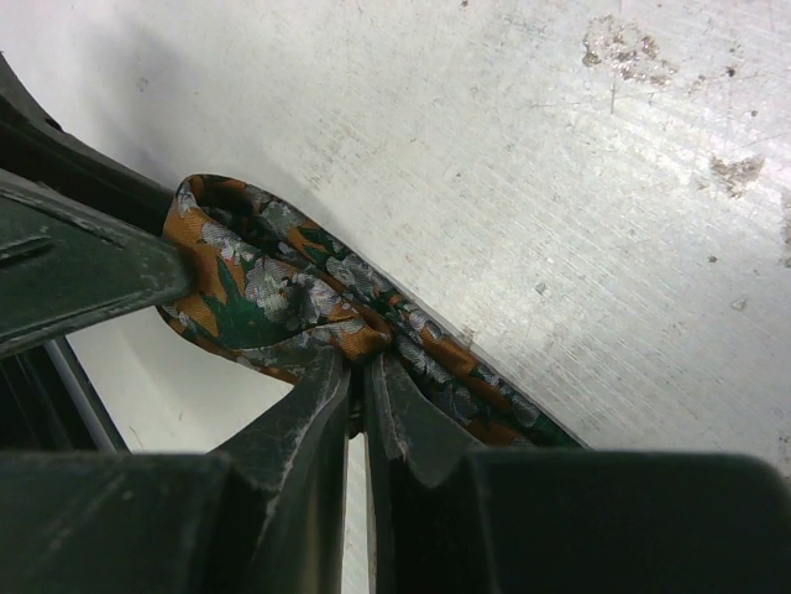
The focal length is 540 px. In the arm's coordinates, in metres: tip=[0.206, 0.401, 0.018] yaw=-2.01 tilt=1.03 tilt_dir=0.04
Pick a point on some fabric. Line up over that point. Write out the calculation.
Fabric: at (286, 297)
Where the gripper would land: (380, 358)
Error right in the picture ≈ -0.014 m
Error up in the picture ≈ 0.018 m
Picture right, in the arm's axes = (cos(yaw), sin(yaw)) = (cos(-2.01), sin(-2.01)) = (-0.425, -0.905)
Picture up, in the arm's axes = (-sin(yaw), cos(yaw)) = (0.905, -0.425)
Move = error right × picture right + error up × picture up = -0.014 × (-0.425, -0.905) + 0.018 × (0.905, -0.425) = (0.022, 0.005) m
Target = tip + move = (0.206, 0.401) + (0.022, 0.005) = (0.228, 0.406) m
Distance to move = √(0.022² + 0.005²) = 0.023 m
Already lined up (within 0.02 m)? 0.023 ≥ 0.02, so no
